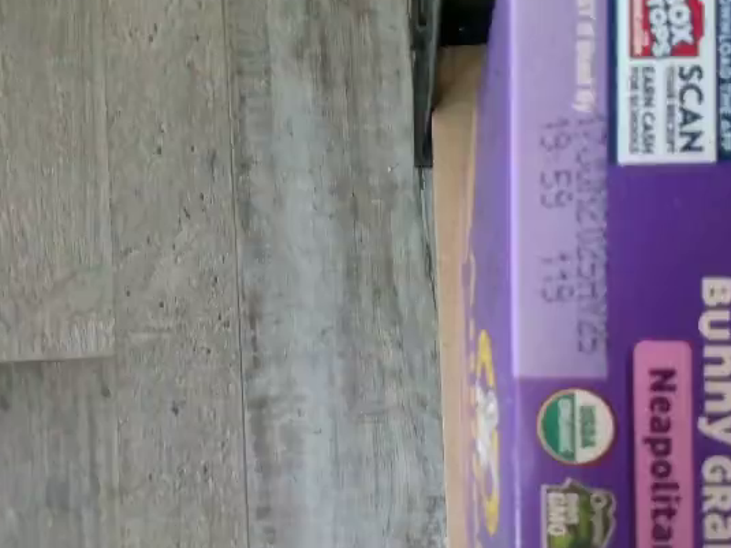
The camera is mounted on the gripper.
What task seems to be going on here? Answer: Possibly handling a food package
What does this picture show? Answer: A close, slightly blurry view shows part of a printed food package turned sideways beside a greyish wood-look surface, with a dark object at the top edge.
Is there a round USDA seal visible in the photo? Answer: Yes, a round green and white USDA seal is visible.
Between the purple box located at <641, 299> and the point at <2, 504>, which is further from where the shot was taken? Answer: point at <2, 504>
